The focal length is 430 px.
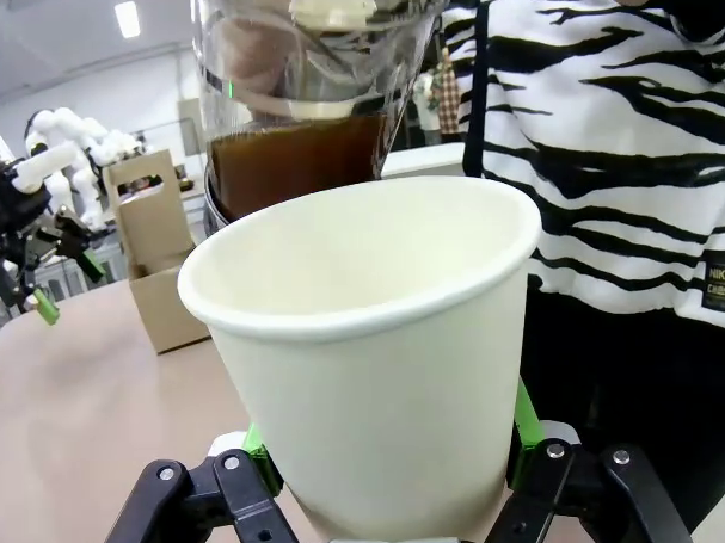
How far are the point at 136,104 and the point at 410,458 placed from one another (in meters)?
6.704

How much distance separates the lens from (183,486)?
0.090m

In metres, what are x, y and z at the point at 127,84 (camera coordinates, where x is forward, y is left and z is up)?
(5.252, 3.391, 2.712)

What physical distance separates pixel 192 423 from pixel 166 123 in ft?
20.915

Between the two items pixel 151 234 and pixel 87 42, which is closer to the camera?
pixel 151 234

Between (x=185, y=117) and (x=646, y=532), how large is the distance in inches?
263.17

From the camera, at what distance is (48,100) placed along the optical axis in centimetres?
475.6

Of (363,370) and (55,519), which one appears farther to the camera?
(55,519)

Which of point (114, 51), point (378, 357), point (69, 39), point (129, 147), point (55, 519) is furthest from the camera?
point (114, 51)

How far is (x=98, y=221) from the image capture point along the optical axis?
8.465 feet

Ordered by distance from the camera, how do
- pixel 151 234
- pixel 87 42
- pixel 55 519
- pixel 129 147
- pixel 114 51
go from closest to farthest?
pixel 55 519 → pixel 151 234 → pixel 129 147 → pixel 87 42 → pixel 114 51

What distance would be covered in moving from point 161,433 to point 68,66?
613.0cm

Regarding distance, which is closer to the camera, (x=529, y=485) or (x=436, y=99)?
(x=529, y=485)

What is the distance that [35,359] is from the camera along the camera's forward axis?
497 millimetres

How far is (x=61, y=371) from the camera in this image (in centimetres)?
45.6

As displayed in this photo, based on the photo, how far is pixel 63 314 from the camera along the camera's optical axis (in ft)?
2.161

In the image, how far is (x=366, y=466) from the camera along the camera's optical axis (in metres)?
0.080

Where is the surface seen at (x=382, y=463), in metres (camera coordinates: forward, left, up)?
(0.080, -0.004, -0.038)

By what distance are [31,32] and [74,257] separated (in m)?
4.059

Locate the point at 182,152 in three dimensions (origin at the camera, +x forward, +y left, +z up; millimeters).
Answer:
(5860, 2636, 1751)

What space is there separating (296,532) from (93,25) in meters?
4.825

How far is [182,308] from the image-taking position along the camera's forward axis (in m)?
0.468

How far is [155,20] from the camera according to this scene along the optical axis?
3.908 m
